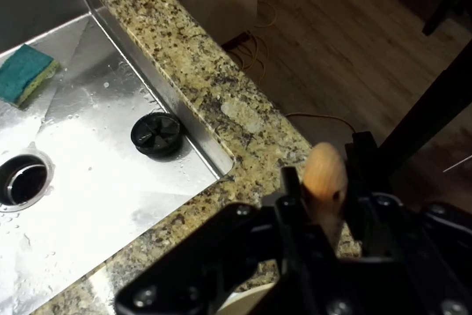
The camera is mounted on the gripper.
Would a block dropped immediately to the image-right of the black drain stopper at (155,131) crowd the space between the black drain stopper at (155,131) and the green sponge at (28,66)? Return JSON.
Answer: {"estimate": "no"}
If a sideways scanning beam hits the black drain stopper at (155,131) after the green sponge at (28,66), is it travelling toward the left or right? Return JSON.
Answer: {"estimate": "right"}
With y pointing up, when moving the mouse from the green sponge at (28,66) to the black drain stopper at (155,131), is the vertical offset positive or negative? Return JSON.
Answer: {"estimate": "negative"}
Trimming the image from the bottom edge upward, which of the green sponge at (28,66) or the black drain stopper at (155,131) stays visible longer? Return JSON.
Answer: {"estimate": "the green sponge"}
